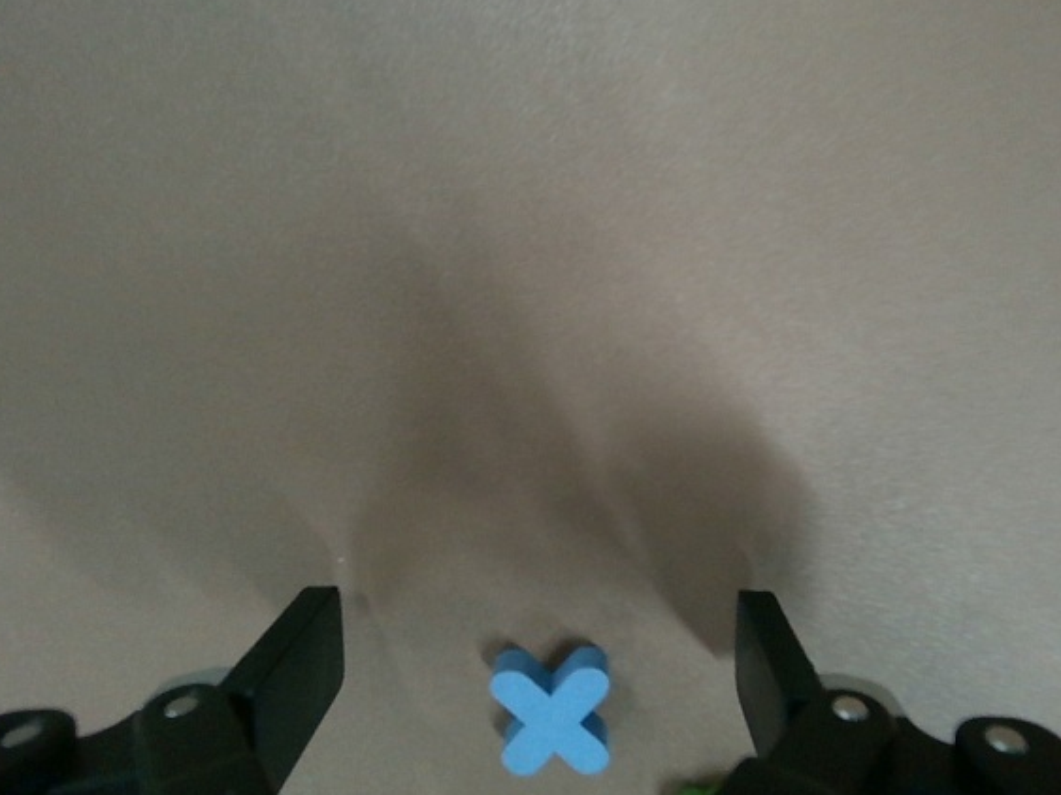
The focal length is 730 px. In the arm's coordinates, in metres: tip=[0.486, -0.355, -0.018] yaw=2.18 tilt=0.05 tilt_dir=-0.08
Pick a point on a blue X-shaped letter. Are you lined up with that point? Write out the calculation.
Blue X-shaped letter: at (551, 705)
Going straight down, the gripper lands at: (538, 636)
Gap right in the image ≈ 0.004 m
Gap up in the image ≈ -0.006 m
Image right, in the arm's axes = (cos(yaw), sin(yaw)) = (cos(2.18), sin(2.18)) = (-0.572, 0.820)
Image up, in the arm's axes = (-sin(yaw), cos(yaw)) = (-0.820, -0.572)
Move = gap right × image right + gap up × image up = 0.004 × (-0.572, 0.820) + (-0.006) × (-0.820, -0.572) = (0.003, 0.007) m
Target = tip + move = (0.486, -0.355) + (0.003, 0.007) = (0.489, -0.348) m
Length of the move = √(0.003² + 0.007²) = 0.008 m
Lined up (within 0.02 m)? 0.008 < 0.02, so yes
